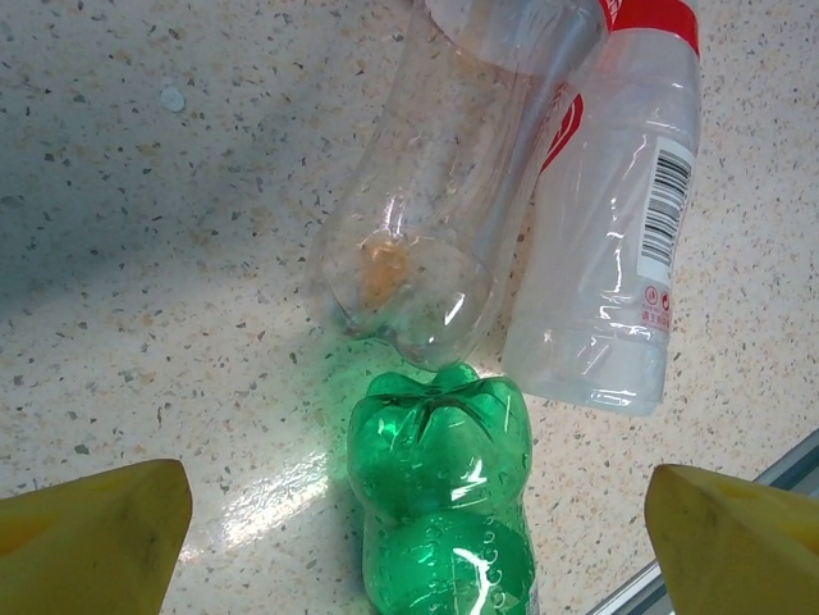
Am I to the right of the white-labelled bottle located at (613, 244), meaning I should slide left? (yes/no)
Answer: no
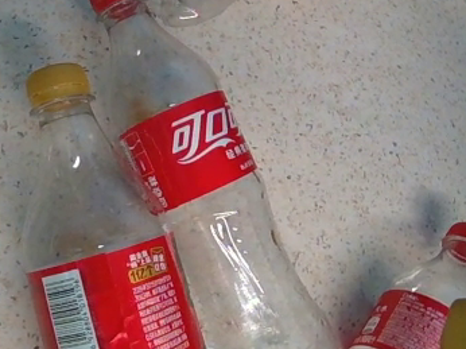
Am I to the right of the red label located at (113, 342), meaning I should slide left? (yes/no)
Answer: yes
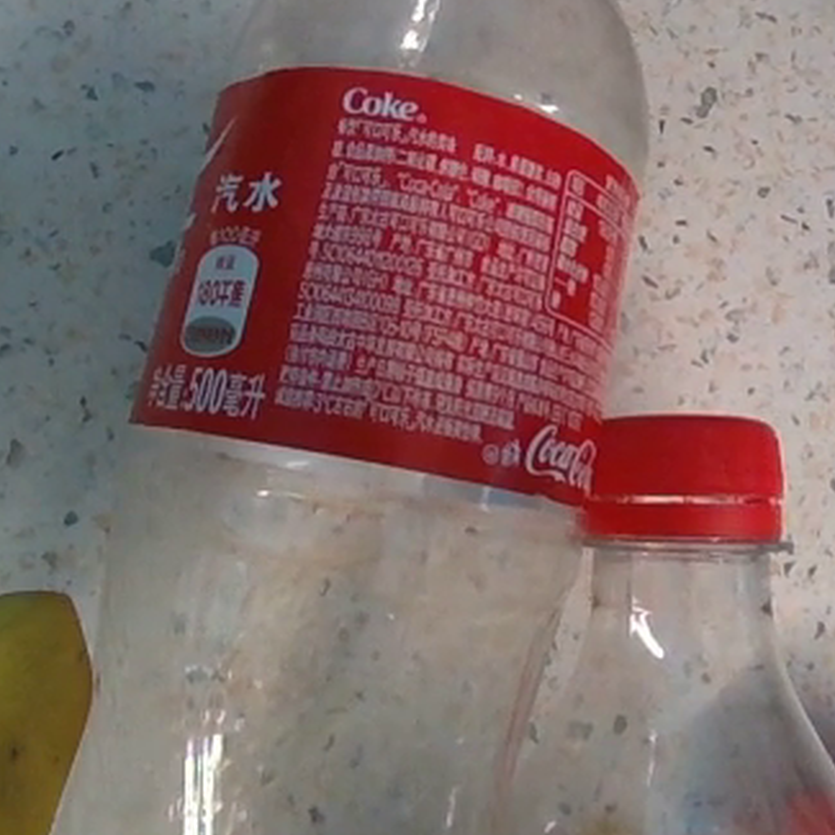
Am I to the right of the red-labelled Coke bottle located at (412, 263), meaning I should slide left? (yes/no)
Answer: yes
